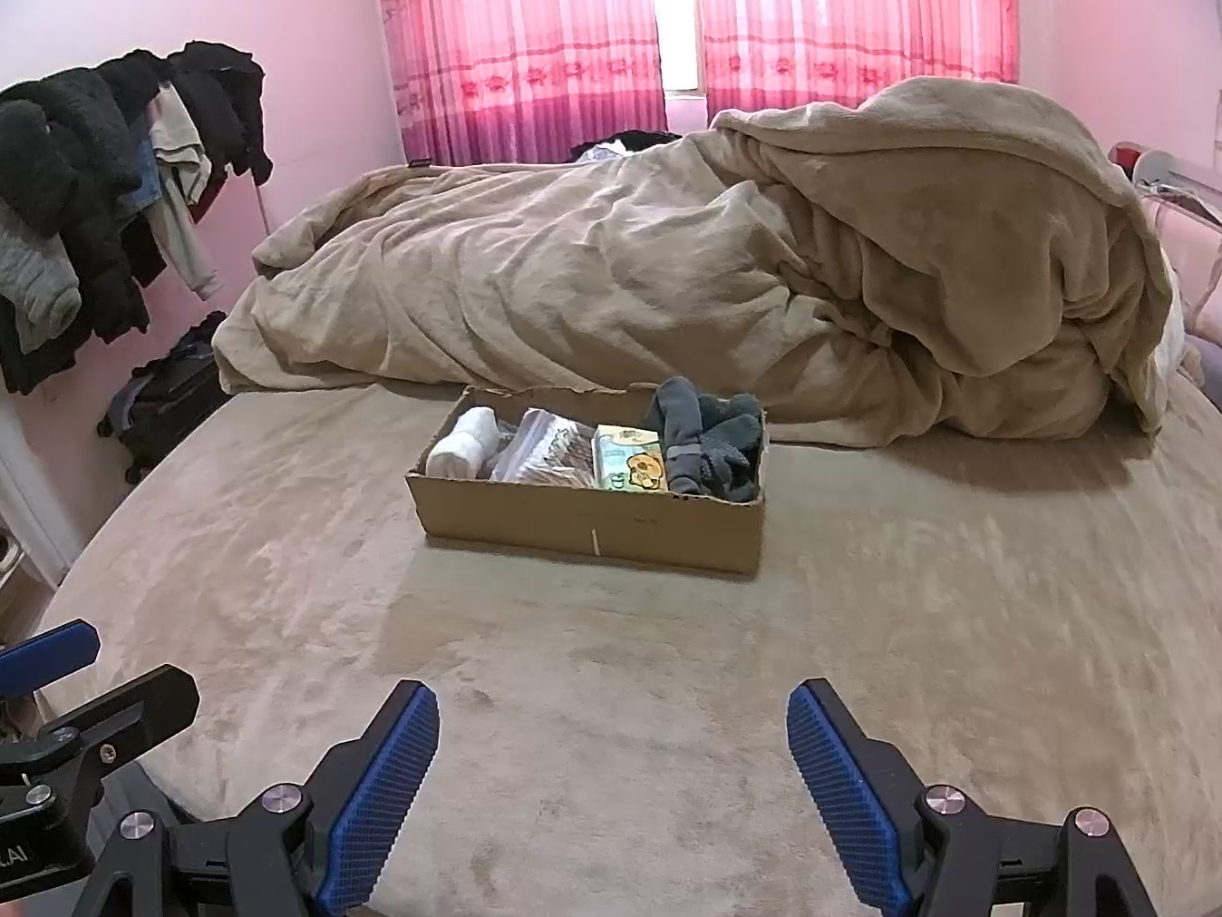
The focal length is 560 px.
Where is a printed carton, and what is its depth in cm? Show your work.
Position in the image: (630, 470)
Opposite edges: (594, 459), (661, 459)
Size in the image = 661 − 594 = 67 px
Real size ≈ 4.7 cm
Distance from the camera = focal length × real size / size in the image = 560 × 4.7 / 67 = 39.3 cm
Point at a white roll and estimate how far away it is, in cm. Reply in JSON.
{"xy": [463, 443], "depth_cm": 39.7}
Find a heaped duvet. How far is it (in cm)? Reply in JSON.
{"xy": [712, 276], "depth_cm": 44.3}
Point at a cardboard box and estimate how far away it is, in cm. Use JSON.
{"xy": [588, 512], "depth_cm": 37.1}
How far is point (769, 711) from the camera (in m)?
0.31
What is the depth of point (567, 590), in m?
0.38
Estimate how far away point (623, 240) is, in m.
0.49
